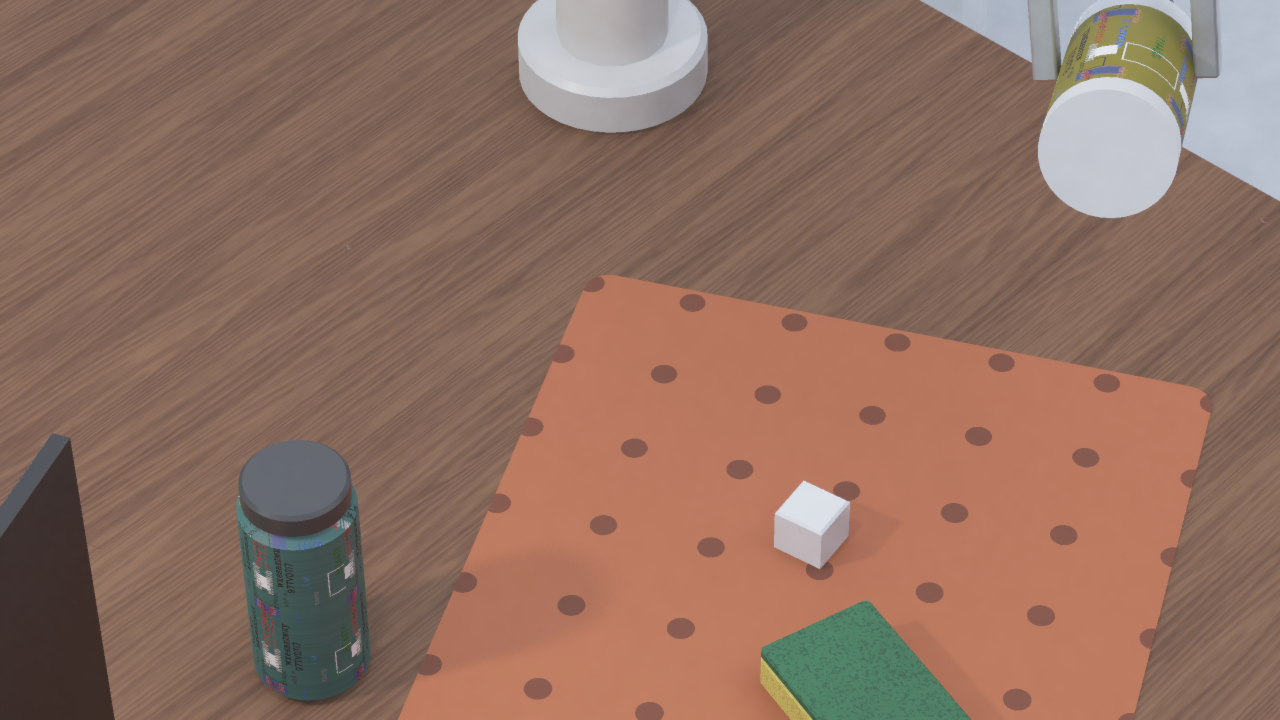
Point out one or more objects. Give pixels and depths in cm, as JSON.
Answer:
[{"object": "bottle", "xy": [1119, 107], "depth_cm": 178.6}, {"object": "block", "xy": [811, 524], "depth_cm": 200.3}]

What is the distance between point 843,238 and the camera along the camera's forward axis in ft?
7.232

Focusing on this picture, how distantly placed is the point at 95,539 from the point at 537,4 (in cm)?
46.7

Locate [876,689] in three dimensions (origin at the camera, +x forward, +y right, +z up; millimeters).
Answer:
(1924, 119, -166)

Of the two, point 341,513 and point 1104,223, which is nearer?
point 341,513

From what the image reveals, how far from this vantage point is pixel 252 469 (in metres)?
1.883

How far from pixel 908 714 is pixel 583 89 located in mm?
504

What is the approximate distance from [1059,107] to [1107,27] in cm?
8.1

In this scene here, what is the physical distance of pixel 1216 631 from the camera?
1988mm

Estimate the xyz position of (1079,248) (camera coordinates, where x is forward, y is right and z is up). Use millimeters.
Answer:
(2197, 253, 64)

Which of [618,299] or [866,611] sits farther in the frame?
[618,299]

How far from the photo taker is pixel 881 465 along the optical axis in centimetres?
207.3

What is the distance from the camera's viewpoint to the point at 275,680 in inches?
76.66

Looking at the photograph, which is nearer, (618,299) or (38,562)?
(38,562)

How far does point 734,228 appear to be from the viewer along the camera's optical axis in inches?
87.04

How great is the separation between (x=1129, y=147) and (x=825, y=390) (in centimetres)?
36.4

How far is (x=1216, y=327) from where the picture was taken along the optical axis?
2.150 meters

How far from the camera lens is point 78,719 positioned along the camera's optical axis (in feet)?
5.278
